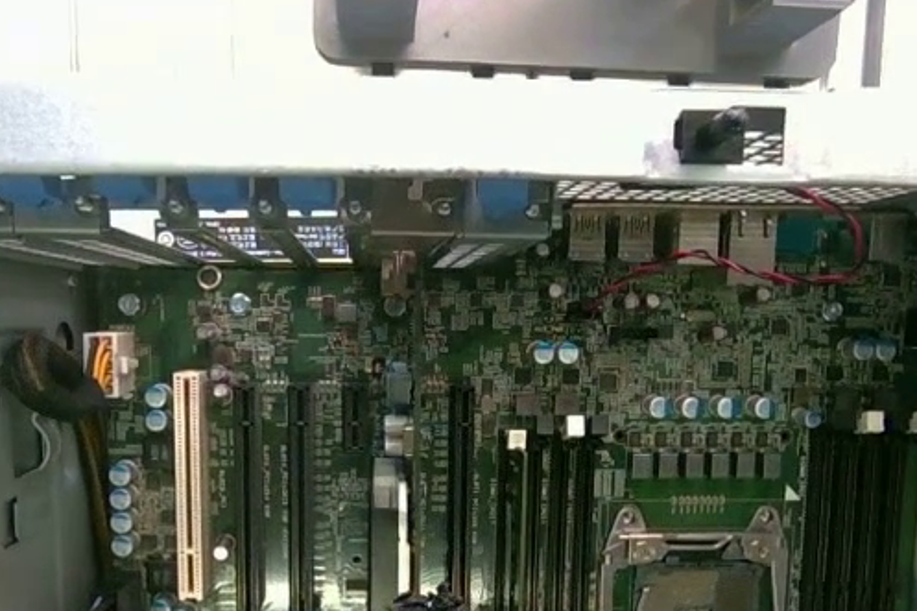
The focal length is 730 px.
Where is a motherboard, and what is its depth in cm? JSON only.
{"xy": [547, 443], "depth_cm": 27.9}
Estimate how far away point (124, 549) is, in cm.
27.4
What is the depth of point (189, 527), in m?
0.270
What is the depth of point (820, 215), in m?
0.258
